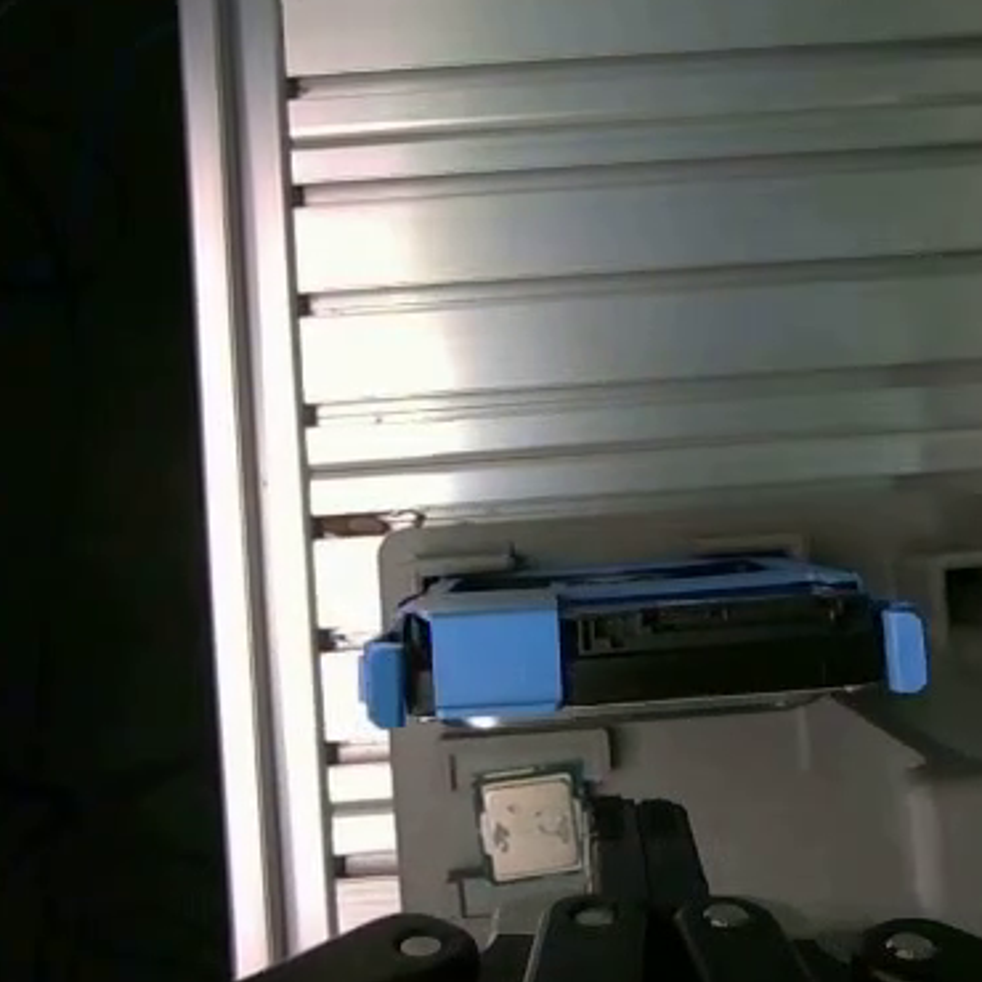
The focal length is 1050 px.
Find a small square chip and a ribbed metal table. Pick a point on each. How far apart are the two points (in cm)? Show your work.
Small square chip: at (526, 824), depth ≈ 34.9 cm
Ribbed metal table: at (773, 192), depth ≈ 38.2 cm
Gap across the image ≈ 23.5 cm
Depth gap = 38.2 - 34.9 = 3.3 cm
Distance = √(gap across the image² + depth gap²) = √(23.5² + 3.3²) = 23.7 cm
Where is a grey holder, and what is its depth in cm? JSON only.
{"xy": [773, 802], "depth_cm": 36.3}
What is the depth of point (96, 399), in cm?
120.1
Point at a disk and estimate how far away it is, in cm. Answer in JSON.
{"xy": [627, 648], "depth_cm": 21.8}
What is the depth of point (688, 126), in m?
0.382
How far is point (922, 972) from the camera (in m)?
0.102
